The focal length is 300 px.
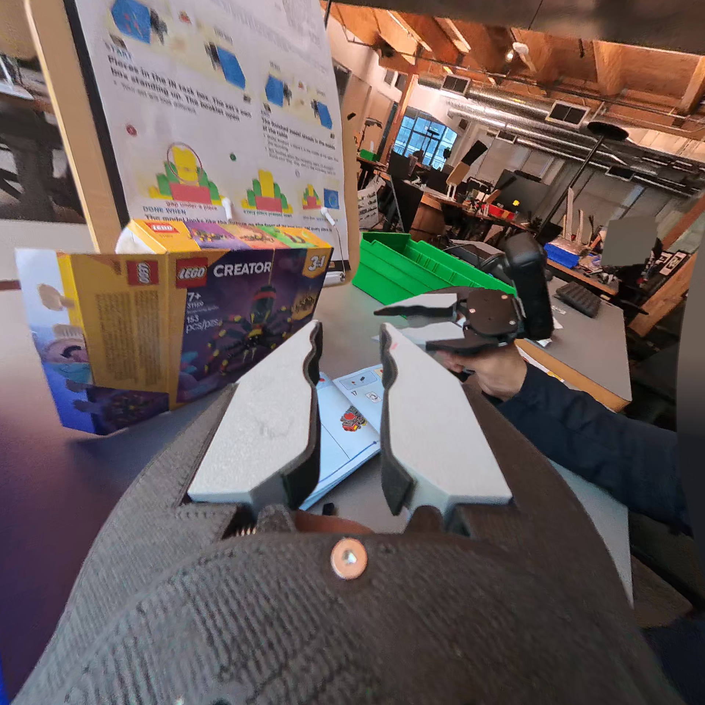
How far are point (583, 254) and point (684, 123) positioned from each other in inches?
209.61

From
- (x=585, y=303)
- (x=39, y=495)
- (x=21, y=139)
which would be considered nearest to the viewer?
(x=39, y=495)

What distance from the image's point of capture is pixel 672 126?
4997mm

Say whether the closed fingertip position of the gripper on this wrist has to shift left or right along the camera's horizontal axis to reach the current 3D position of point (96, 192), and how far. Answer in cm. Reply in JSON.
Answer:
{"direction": "left", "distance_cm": 18.7}

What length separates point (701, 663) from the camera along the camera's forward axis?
0.740 feet

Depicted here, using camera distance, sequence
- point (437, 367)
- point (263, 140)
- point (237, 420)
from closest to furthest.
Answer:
1. point (237, 420)
2. point (437, 367)
3. point (263, 140)

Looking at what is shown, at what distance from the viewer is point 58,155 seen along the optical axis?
159.7 centimetres

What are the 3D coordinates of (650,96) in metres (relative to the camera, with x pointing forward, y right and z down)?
(4.863, 4.905, -4.205)

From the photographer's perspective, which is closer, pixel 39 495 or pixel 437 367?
pixel 437 367

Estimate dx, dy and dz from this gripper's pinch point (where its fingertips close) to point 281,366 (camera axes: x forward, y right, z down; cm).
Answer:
(-5.1, -2.4, 2.0)

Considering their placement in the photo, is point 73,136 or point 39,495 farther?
point 73,136

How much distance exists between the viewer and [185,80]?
249 millimetres

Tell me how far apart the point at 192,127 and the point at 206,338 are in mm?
189

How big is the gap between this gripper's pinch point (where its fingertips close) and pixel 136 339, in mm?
143

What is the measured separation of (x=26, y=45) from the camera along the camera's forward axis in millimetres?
976

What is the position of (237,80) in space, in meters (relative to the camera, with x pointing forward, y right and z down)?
(0.284, -0.111, -0.261)

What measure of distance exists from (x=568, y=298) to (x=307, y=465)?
1.25 m

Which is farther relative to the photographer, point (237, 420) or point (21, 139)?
point (21, 139)

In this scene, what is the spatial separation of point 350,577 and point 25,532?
0.721 ft

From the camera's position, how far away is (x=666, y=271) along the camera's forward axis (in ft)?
11.18

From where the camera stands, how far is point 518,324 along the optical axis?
31.2 cm

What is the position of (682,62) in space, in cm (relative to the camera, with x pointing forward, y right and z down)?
(385.8, 429.8, -378.1)

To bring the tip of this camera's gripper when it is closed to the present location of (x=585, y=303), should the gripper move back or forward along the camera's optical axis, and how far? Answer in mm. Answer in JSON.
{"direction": "forward", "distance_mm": 900}

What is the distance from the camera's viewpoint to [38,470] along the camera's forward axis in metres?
0.19

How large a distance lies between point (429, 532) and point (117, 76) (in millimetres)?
337

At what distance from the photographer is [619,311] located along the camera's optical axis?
1.31 metres

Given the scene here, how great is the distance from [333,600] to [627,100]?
314.72 inches
